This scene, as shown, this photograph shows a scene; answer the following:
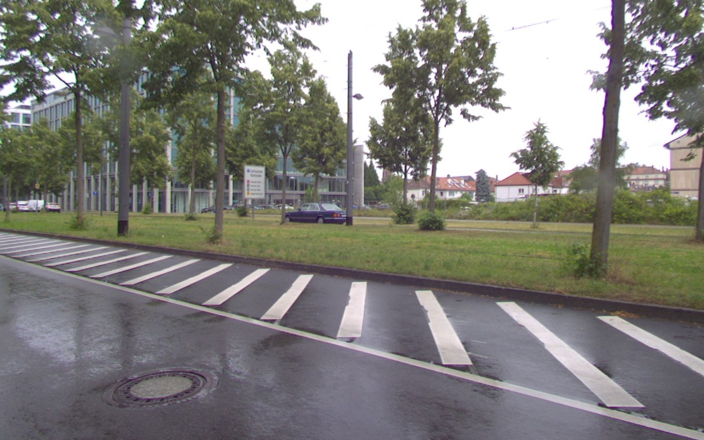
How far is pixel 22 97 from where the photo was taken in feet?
66.1

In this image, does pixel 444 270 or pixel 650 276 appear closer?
pixel 650 276

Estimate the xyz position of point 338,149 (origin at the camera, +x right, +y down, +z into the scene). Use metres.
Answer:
(-1.11, -5.90, 43.15)

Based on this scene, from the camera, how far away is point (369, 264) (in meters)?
10.1

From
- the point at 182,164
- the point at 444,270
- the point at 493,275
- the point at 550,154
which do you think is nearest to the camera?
the point at 493,275

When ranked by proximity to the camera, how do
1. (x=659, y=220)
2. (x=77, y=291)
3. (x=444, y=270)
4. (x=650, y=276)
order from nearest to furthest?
1. (x=650, y=276)
2. (x=444, y=270)
3. (x=77, y=291)
4. (x=659, y=220)

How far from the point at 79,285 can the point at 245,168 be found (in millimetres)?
28317

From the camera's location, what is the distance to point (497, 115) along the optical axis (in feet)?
74.6

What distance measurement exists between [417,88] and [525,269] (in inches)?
542

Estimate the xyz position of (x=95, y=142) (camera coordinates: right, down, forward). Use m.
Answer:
(-21.69, -6.37, 42.24)

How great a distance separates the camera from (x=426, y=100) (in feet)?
81.9

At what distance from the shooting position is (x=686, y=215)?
114 feet

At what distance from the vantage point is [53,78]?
17.6 meters

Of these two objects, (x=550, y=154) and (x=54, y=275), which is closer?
(x=54, y=275)

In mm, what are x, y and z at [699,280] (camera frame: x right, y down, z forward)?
(5614, 935, 8260)

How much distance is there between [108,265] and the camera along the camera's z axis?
1181cm

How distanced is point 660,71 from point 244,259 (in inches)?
563

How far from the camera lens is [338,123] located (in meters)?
43.6

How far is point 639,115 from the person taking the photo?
54.3ft

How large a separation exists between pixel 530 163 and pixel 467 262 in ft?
75.6

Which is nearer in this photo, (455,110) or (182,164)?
(455,110)

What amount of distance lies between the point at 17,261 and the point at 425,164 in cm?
2894

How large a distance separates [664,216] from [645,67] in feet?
81.6
